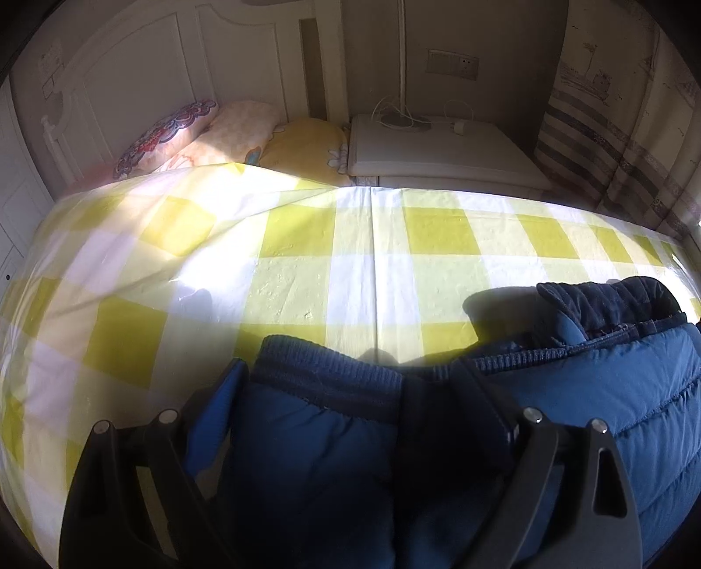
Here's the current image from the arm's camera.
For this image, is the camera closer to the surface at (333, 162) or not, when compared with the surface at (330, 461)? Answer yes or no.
No.
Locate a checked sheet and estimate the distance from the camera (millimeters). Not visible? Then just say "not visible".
(351, 262), 191 millimeters
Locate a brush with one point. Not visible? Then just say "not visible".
not visible
